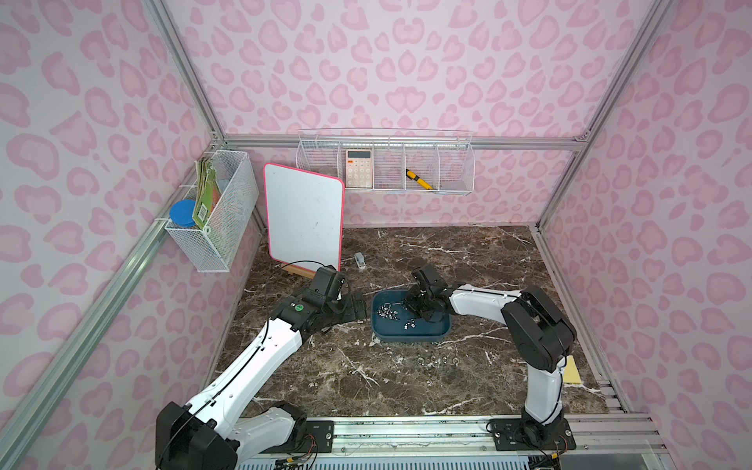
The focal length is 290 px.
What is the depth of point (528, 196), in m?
1.169
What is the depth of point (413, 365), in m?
0.867
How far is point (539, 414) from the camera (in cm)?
62.7
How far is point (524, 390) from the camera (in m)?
0.823
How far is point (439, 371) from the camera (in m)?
0.857
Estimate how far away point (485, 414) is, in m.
0.786
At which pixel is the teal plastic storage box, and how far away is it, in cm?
(392, 320), 95.8 cm
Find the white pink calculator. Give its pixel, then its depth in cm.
(359, 162), 96.3 cm
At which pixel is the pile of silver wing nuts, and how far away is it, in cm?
(385, 310), 97.0 cm
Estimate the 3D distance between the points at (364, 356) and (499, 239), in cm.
71.0
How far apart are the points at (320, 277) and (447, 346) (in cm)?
50.3
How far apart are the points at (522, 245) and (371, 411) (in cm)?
82.3
